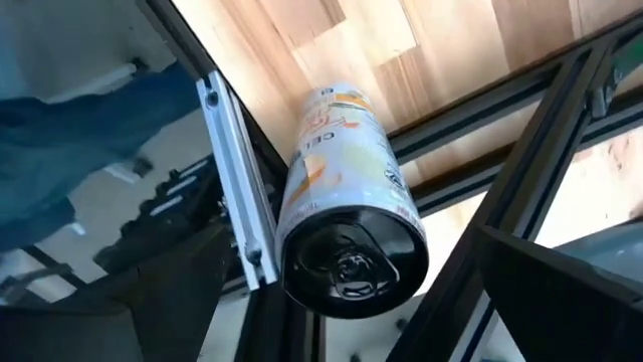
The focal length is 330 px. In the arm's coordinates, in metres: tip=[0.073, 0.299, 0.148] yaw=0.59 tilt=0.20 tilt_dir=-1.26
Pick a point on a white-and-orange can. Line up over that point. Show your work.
White-and-orange can: pixel (342, 191)
Where the gripper would land: (358, 234)
Error right in the image ≈ -0.005 m
Error up in the image ≈ 0.012 m
Image right, in the arm's axes = (cos(yaw), sin(yaw)) = (cos(0.59), sin(0.59)) = (0.831, 0.556)
Image up, in the arm's axes = (-sin(yaw), cos(yaw)) = (-0.556, 0.831)
Move = error right × image right + error up × image up = -0.005 × (0.831, 0.556) + 0.012 × (-0.556, 0.831) = (-0.011, 0.007) m
Target = tip + move = (0.073, 0.299) + (-0.011, 0.007) = (0.062, 0.306) m
Length of the move = √((-0.011)² + 0.007²) = 0.013 m
Lined up before moving (within 0.02 m)? 0.013 < 0.02, so yes
